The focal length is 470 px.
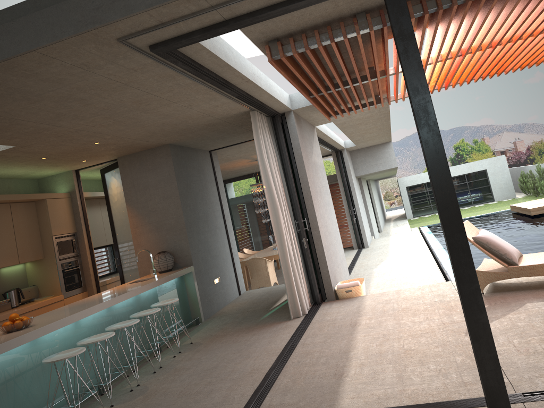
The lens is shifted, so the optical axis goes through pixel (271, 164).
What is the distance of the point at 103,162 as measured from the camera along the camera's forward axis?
8235 millimetres

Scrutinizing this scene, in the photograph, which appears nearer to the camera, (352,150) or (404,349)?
(404,349)

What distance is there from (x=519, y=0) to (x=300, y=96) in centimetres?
376

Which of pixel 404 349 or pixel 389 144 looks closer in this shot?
pixel 404 349

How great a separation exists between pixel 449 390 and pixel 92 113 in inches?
169

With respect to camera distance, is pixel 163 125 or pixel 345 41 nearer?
pixel 345 41

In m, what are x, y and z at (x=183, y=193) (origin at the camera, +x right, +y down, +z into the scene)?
(-1.49, 0.49, 7.92)

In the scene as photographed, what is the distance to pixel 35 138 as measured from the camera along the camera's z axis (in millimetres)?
5678

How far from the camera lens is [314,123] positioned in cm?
905

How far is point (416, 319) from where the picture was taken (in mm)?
5188

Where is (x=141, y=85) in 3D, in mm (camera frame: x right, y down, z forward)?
(-1276, -768, 4576)

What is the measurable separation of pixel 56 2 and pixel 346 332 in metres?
4.34

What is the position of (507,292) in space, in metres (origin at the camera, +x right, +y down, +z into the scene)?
(2.74, 1.49, 5.45)

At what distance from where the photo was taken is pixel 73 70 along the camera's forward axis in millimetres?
3832

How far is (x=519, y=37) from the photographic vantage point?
5.18m

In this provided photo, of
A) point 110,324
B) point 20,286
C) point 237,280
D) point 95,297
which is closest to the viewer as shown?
point 110,324

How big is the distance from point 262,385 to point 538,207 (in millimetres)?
12382

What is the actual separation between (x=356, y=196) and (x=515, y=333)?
36.3 ft

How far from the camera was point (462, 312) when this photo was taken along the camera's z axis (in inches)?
200

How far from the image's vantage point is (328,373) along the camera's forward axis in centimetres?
417

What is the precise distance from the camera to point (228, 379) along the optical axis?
453 centimetres

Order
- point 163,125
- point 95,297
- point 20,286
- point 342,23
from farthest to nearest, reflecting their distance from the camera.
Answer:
point 20,286
point 163,125
point 95,297
point 342,23

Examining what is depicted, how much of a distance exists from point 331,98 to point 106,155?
12.5 ft
